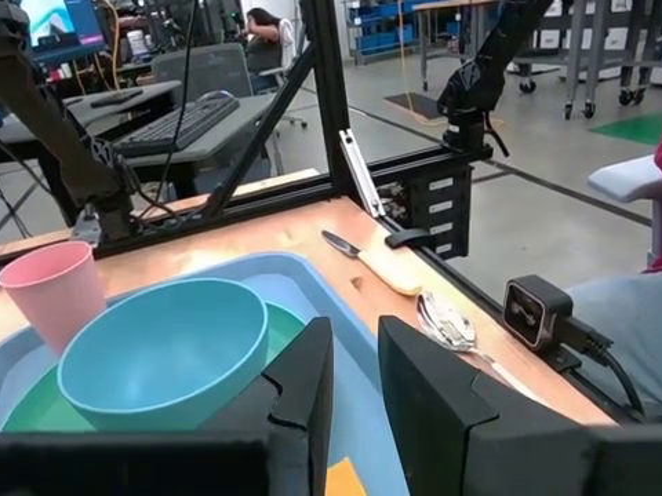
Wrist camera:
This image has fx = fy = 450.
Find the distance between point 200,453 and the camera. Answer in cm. Roughly 4 cm from the viewpoint.
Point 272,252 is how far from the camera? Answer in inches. About 22 in from the camera.
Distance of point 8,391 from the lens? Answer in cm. Close to 41 cm.
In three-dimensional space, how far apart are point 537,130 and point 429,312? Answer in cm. That's roughly 394 cm.
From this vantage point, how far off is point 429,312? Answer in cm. Around 41 cm.
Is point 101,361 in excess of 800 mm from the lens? no
